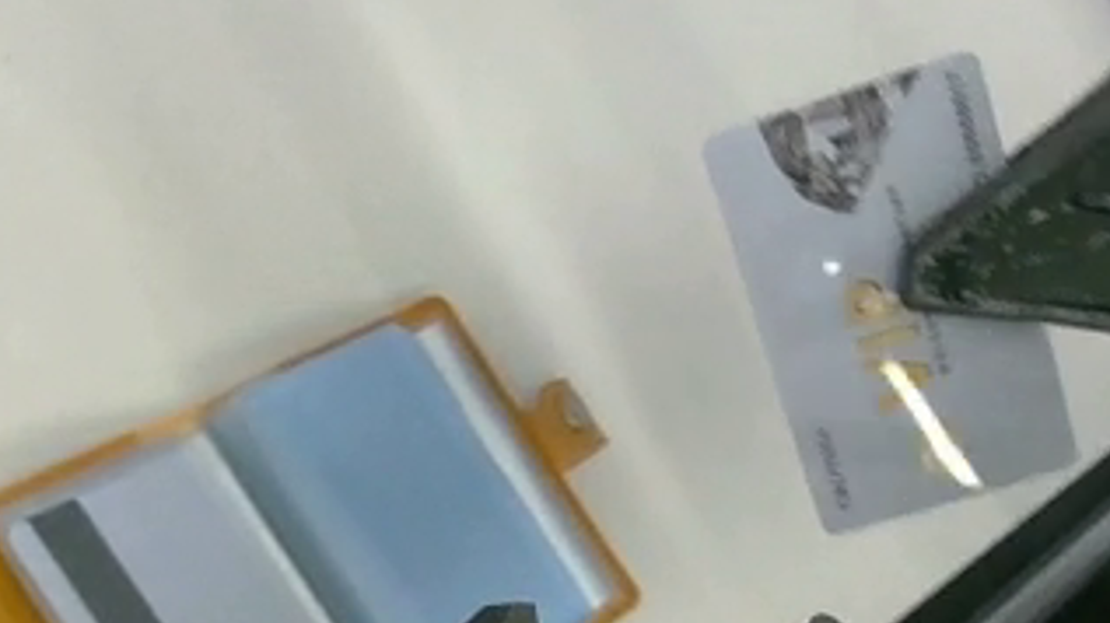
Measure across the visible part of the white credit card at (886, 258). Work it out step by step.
Real size ≈ 8.3 cm
Edges: (836, 95), (961, 496)
Size in pixels = √((961 - 836)² + (496 - 95)²) = 420 px
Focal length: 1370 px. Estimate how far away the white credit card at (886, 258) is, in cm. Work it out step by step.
Distance = focal length × real size / size in pixels = 1370 × 8.3 / 420 = 27.1 cm
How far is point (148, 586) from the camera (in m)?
0.300
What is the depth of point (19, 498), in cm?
29.5
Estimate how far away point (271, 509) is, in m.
0.327
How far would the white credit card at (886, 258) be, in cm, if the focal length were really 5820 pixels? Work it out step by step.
Distance = focal length × real size / size in pixels = 5820 × 8.3 / 420 = 115.0 cm
